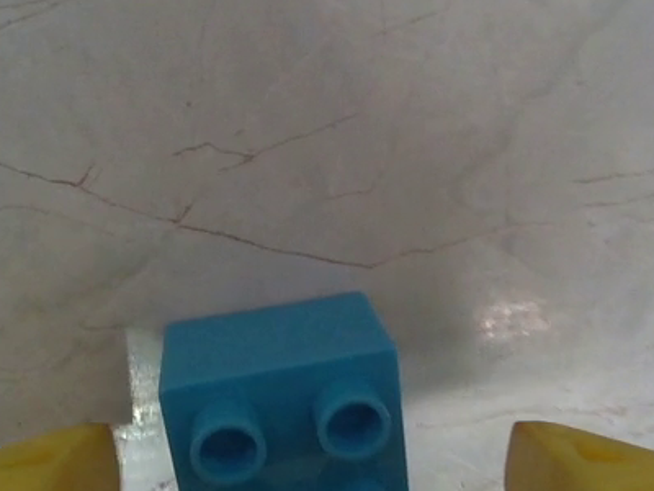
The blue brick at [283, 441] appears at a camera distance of 8.6 cm.
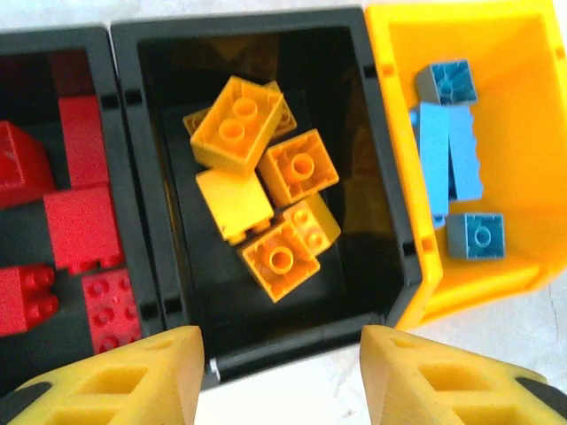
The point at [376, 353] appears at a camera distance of 7.9 cm.
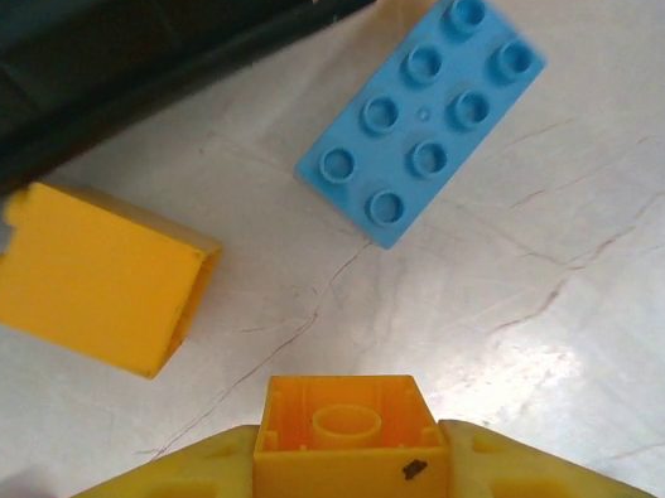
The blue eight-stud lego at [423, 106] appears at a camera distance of 12.3 cm.
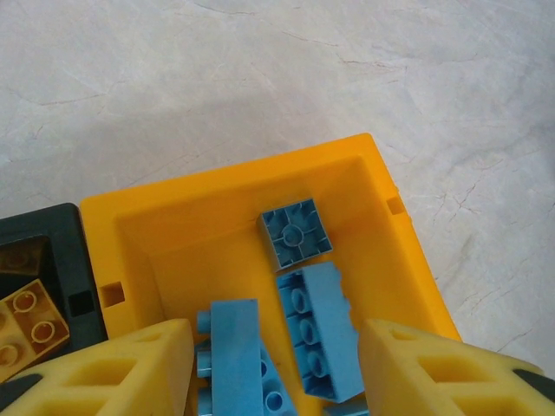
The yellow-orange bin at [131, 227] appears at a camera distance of 13.0 cm.
